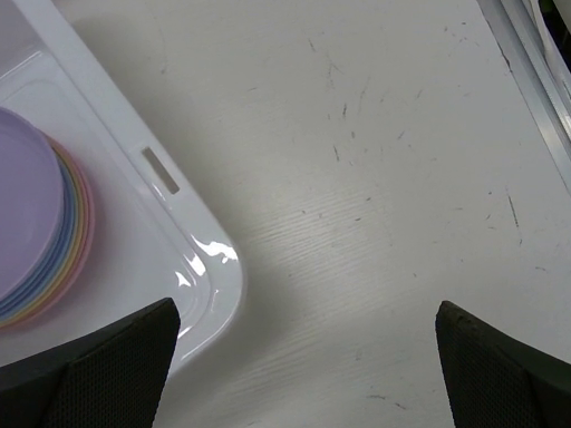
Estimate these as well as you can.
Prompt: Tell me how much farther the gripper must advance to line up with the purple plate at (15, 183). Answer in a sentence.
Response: The forward offset of the purple plate at (15, 183) from the gripper's fingertips along the gripper's pointing direction is 209 millimetres.

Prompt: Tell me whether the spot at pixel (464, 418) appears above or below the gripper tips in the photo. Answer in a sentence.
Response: In the photo, the spot at pixel (464, 418) is below the gripper tips.

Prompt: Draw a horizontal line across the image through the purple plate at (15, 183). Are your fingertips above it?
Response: No.

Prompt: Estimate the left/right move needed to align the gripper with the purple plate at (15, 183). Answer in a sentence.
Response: Compared with the fingertips, the purple plate at (15, 183) sits off to the side by 265 millimetres to the left.

